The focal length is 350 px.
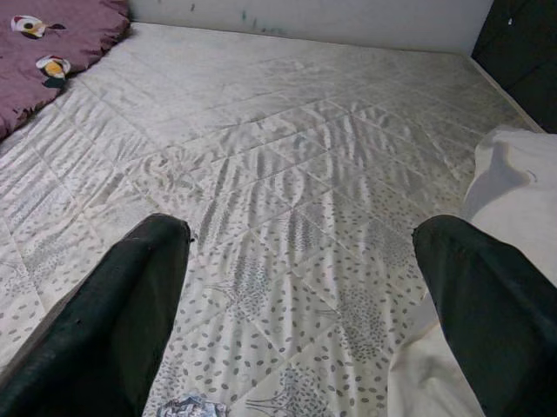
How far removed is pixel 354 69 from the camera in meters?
1.119

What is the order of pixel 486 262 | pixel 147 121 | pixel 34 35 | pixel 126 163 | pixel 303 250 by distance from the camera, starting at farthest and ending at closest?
pixel 34 35, pixel 147 121, pixel 126 163, pixel 303 250, pixel 486 262

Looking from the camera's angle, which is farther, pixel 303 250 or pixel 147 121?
pixel 147 121

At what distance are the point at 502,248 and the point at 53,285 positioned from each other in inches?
21.42

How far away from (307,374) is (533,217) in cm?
33.1

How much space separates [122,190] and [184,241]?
589 mm

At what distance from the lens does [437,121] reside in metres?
0.907

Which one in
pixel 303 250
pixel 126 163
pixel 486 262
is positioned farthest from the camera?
pixel 126 163

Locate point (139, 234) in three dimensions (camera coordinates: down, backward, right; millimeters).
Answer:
(6, -79, -30)

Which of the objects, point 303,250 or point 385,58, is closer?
point 303,250

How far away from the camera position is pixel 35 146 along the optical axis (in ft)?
2.323

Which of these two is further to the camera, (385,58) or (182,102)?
(385,58)

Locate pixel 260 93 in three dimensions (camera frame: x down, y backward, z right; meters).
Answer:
(-0.301, -0.945, -0.044)

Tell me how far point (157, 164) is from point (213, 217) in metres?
0.188

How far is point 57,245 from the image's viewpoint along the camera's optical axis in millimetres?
530

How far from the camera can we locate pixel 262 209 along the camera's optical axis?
0.616m

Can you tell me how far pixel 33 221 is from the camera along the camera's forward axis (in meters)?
0.564

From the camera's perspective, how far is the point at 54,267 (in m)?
0.502

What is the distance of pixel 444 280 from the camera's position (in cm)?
8.9

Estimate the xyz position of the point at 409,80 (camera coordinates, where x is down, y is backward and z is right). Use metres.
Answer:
(-0.387, -1.085, 0.407)

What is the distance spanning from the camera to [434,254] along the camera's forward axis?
9.3 cm

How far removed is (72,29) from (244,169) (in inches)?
32.77

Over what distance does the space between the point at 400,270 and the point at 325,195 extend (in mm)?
193
